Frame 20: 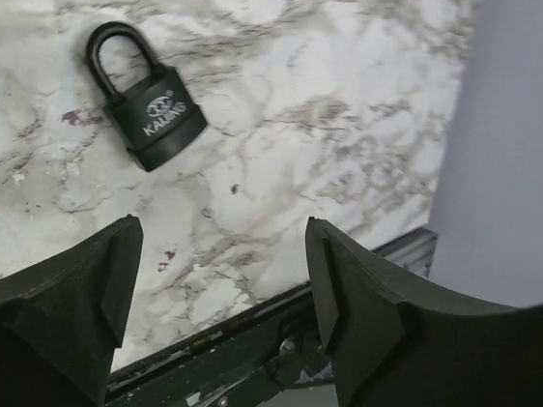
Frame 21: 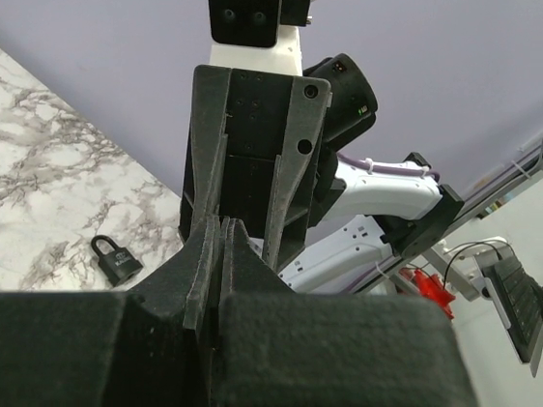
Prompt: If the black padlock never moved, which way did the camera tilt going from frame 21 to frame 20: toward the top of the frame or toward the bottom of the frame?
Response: toward the bottom of the frame

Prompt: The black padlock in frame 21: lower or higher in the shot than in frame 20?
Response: lower

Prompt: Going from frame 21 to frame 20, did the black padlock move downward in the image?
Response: no

